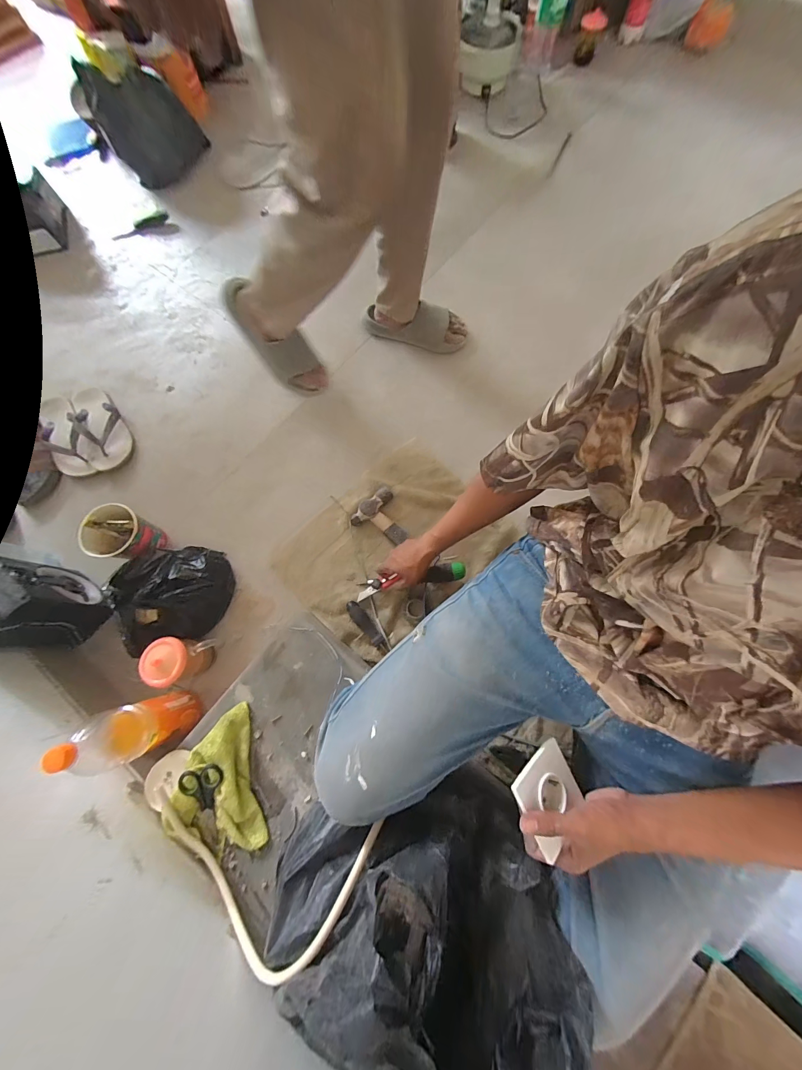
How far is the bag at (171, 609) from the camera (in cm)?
66.2
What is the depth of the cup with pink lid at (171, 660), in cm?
62.8
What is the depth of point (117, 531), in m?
0.655
